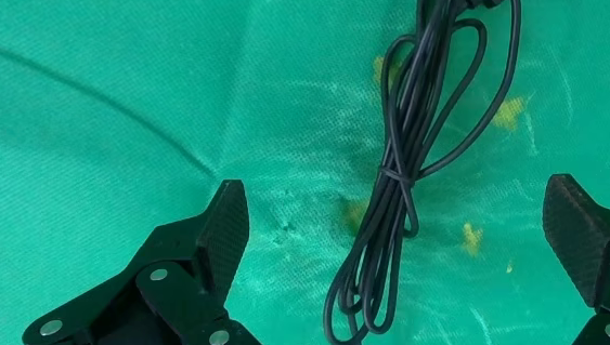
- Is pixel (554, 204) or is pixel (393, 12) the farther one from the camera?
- pixel (393, 12)
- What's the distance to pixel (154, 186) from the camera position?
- approx. 18.7 cm
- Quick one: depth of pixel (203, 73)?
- approx. 17.7 cm
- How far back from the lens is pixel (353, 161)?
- approx. 19.1 cm
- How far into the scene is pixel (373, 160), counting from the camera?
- approx. 19.2 cm
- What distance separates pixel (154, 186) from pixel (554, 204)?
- approx. 14.2 cm
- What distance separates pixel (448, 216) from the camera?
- approx. 20.2 cm
